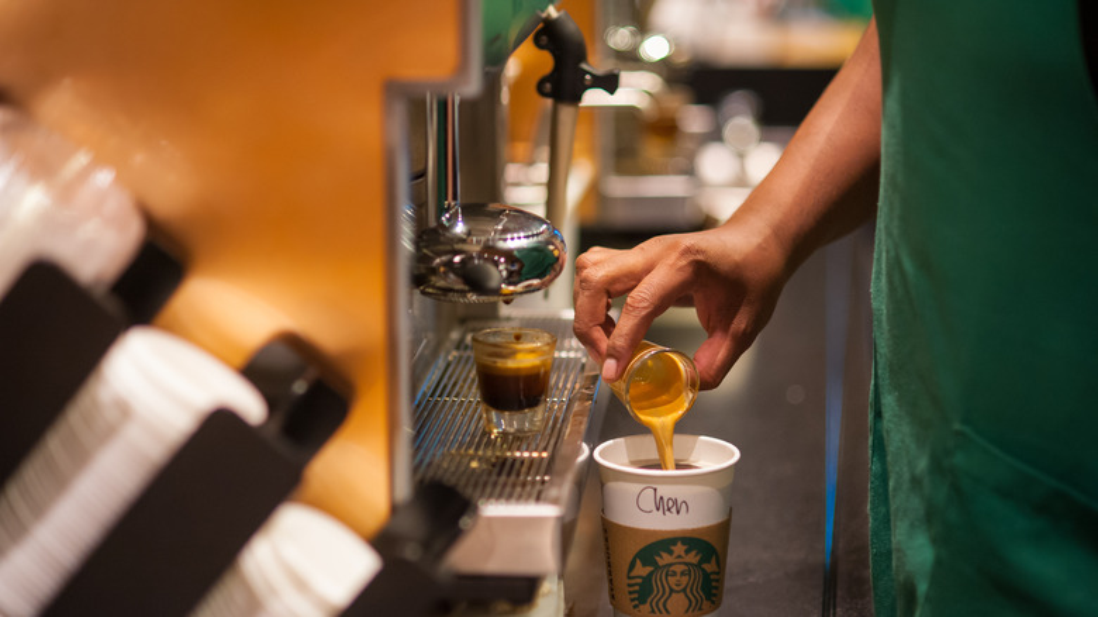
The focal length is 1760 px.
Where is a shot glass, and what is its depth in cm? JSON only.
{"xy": [513, 378], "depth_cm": 98.3}
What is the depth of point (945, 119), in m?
0.87
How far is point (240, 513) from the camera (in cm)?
81.8
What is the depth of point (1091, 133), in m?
0.82
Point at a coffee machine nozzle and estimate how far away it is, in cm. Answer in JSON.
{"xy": [487, 254], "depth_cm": 93.5}
